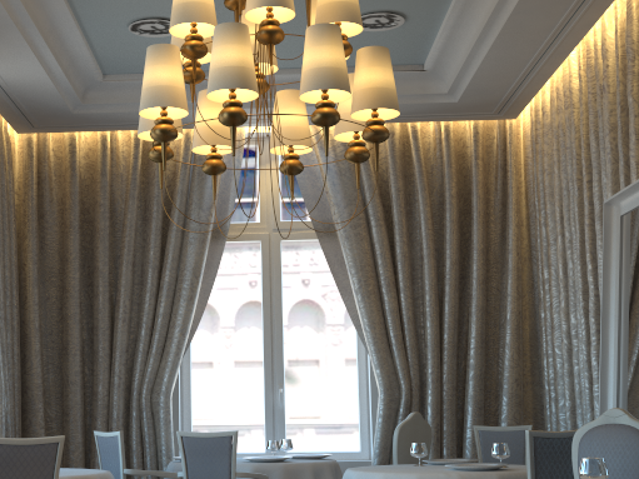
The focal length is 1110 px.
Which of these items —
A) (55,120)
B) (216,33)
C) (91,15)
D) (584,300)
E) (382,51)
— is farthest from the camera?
(55,120)

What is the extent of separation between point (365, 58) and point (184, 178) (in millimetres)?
5281

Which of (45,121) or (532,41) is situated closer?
(532,41)

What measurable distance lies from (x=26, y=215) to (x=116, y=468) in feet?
10.1

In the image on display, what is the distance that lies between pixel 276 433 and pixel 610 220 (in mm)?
4528

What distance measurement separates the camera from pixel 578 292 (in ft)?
31.1

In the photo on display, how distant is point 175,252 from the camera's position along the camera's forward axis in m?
10.8

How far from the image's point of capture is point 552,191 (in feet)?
33.8

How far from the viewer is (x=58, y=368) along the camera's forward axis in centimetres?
1078

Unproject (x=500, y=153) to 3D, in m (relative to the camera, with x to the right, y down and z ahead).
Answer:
(1.78, -0.85, 11.23)

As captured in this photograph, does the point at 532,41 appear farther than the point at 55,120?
No

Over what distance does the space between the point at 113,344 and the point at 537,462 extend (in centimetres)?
510

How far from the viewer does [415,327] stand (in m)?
10.9

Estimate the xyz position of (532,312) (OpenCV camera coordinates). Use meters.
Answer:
(2.05, 0.71, 11.07)

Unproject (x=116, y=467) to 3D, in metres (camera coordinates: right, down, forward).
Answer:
(-1.65, 1.86, 8.93)

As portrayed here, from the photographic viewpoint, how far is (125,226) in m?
10.8

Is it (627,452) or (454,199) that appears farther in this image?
(454,199)

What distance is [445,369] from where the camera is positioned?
10684mm

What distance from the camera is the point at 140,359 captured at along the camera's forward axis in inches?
416

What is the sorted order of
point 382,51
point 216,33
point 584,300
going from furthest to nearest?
1. point 584,300
2. point 382,51
3. point 216,33

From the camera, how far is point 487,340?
1101cm

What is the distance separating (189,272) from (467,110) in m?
3.06

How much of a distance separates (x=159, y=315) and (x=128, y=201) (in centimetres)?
118
